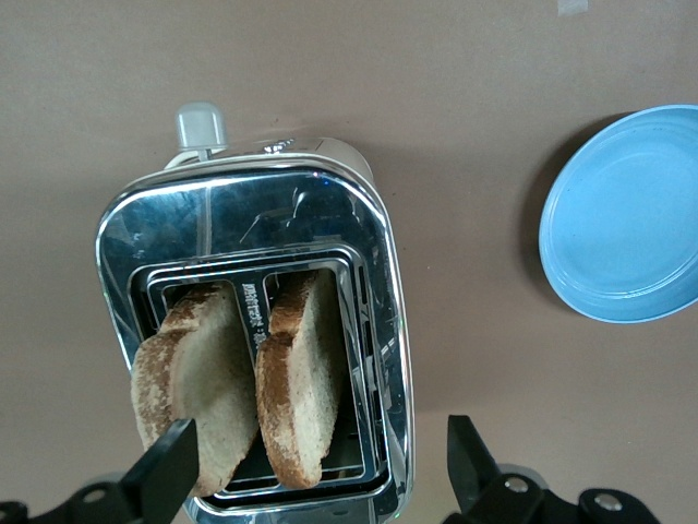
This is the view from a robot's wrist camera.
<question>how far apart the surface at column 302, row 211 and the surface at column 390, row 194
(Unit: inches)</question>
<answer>7.7 inches</answer>
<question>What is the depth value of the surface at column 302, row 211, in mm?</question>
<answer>199 millimetres</answer>
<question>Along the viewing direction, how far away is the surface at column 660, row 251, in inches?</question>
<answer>15.7 inches</answer>
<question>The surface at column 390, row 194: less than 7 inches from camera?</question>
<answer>no</answer>
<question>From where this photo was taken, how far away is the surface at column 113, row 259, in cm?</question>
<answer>20.6 centimetres</answer>
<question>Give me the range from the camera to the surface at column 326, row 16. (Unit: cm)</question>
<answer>33.1 centimetres</answer>
